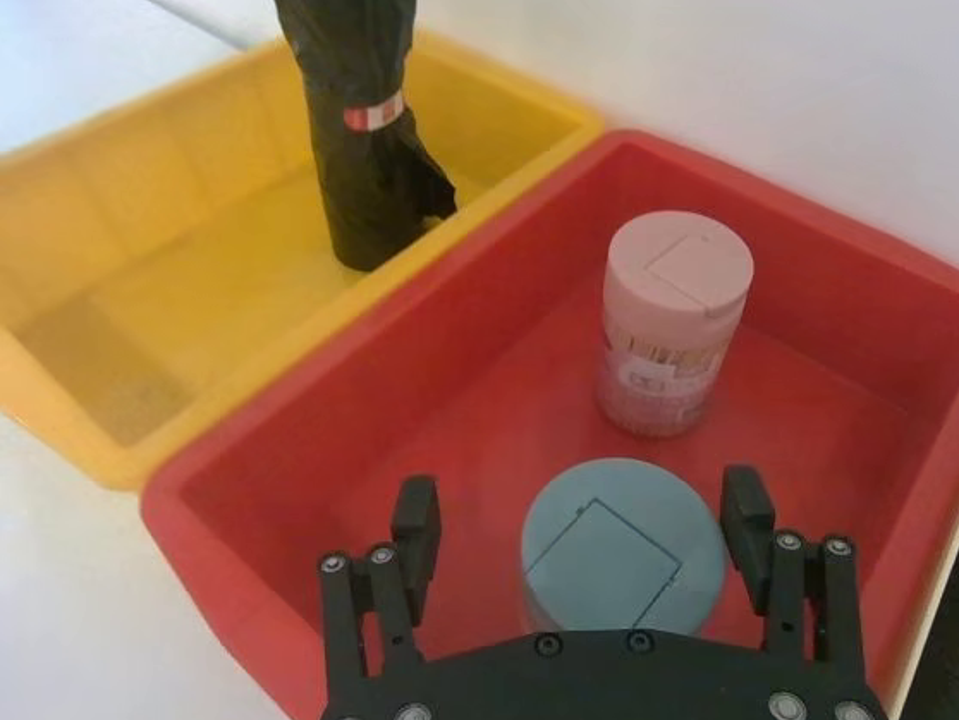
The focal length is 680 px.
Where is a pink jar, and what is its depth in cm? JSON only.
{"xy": [674, 320], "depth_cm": 22.0}
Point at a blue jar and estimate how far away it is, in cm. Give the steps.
Pixel: (617, 564)
Opposite edges: (522, 540), (725, 549)
Size in pixels = √((725 - 522)² + (549 - 540)²) = 203 px
Physical size ≈ 4.9 cm
Depth = focal length × physical size / size in pixels = 680 × 4.9 / 203 = 16.4 cm
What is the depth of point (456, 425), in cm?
27.5
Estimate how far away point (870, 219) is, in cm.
27.5
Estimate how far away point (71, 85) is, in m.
0.438
